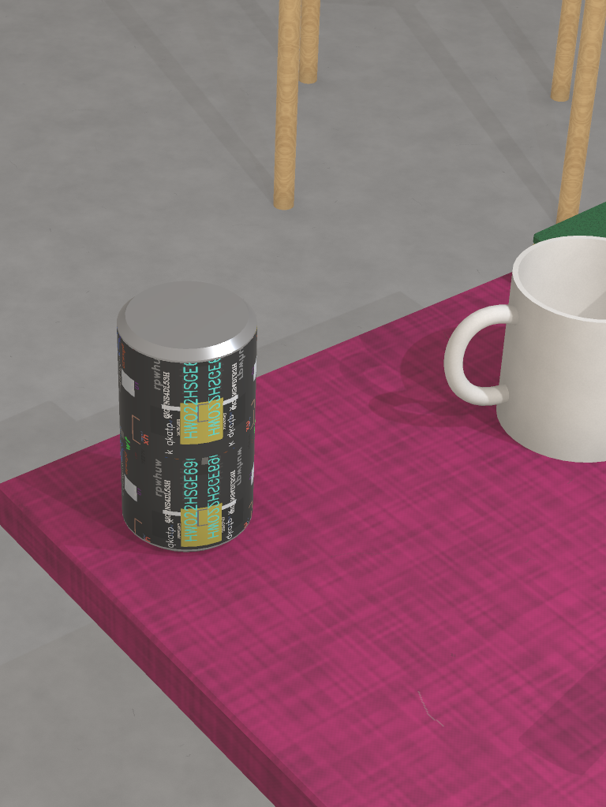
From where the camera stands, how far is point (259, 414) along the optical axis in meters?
1.021

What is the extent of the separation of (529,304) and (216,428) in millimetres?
187

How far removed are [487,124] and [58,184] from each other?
0.639 m

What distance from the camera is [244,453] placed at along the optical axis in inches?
35.63

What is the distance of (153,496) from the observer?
905 millimetres

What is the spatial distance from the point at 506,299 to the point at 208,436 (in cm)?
30.4

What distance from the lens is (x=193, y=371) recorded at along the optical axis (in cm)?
85.7

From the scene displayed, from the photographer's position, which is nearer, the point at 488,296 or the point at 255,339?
the point at 255,339

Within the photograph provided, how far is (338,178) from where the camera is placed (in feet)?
8.489

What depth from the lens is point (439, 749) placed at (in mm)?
825

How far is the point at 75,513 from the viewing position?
94.7cm

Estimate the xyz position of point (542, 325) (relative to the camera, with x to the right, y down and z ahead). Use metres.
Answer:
(0.123, -0.040, 0.958)

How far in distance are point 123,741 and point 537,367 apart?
0.866 m

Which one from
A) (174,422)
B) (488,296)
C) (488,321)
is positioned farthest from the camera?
(488,296)

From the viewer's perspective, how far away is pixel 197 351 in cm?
85.5

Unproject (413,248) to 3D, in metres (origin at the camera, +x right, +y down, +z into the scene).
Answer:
(0.144, -0.202, 2.444)

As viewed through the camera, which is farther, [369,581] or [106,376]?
[106,376]

